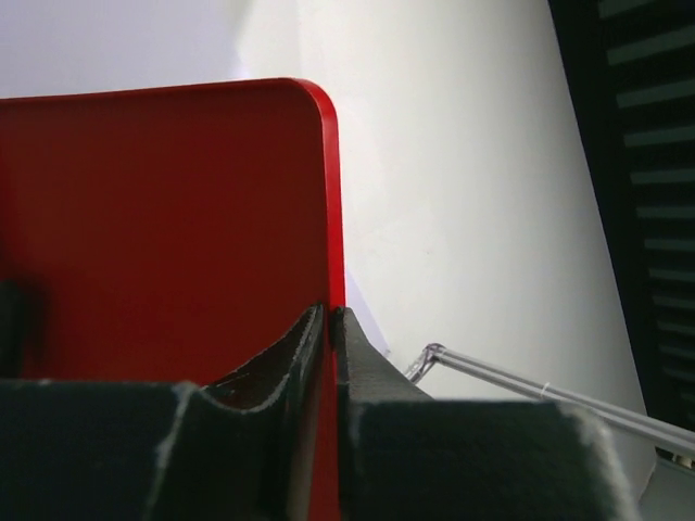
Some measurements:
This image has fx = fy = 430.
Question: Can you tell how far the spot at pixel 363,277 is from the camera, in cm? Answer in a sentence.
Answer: From where the picture was taken, the spot at pixel 363,277 is about 104 cm away.

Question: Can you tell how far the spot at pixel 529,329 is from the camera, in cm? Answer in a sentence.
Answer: From where the picture was taken, the spot at pixel 529,329 is about 154 cm away.

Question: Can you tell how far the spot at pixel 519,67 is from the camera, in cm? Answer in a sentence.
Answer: From where the picture was taken, the spot at pixel 519,67 is about 138 cm away.

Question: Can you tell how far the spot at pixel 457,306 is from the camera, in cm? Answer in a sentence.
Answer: From where the picture was taken, the spot at pixel 457,306 is about 128 cm away.

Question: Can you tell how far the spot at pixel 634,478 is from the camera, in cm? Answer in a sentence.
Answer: From where the picture was taken, the spot at pixel 634,478 is about 218 cm away.

